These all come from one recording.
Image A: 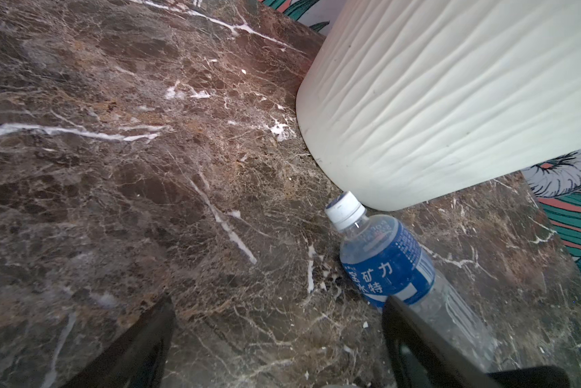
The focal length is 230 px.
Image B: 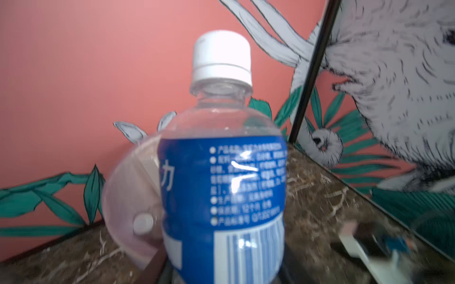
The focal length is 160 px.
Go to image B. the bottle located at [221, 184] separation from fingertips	55mm
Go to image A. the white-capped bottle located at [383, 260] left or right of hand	right
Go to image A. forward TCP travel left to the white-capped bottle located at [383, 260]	69mm
